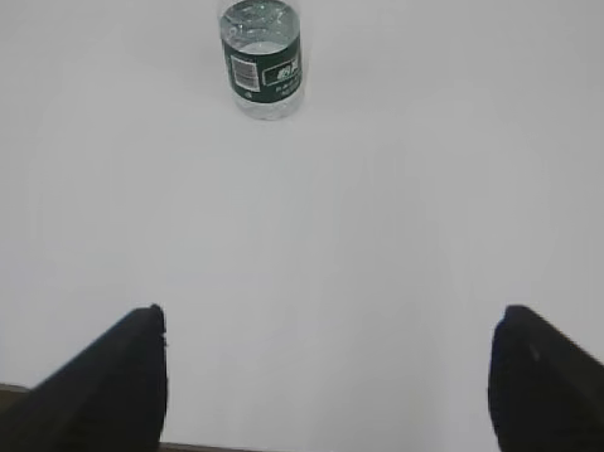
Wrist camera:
**Work out which of the spot at pixel (594, 184) and the spot at pixel (580, 25) is closer to the camera.**
the spot at pixel (594, 184)

**Work out which of the spot at pixel (447, 0) and the spot at pixel (202, 259) is closer to the camera.**
the spot at pixel (202, 259)

**What's the depth of the spot at pixel (299, 349) in this frame? (in inches) Round it.**
16 inches

**Say how far the spot at pixel (343, 295) is from the spot at pixel (580, 25). (in inches) Round it.**
14 inches

**Could you estimate how far the spot at pixel (343, 295) is from the camera? (in inches) Round it.**
17 inches

**Between the spot at pixel (202, 259) and the spot at pixel (299, 349), how far is it? (in inches) Round it.**
4 inches

**Find the real distance, not the image one, between the spot at pixel (121, 273) and the spot at pixel (594, 184). (in inches) Round it.**
14 inches

